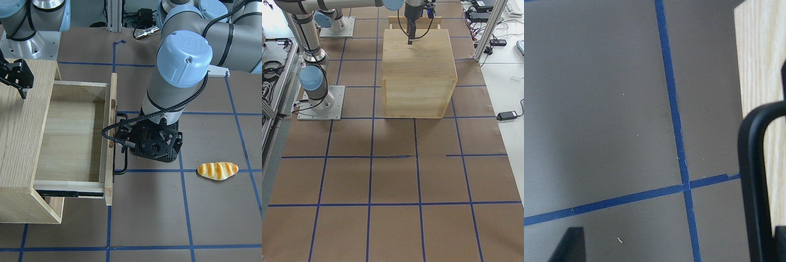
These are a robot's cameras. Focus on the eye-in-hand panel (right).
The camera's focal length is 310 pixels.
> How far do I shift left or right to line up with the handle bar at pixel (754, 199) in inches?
1.3 inches right.
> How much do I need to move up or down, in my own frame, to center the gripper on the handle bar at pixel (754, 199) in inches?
1.0 inches up.
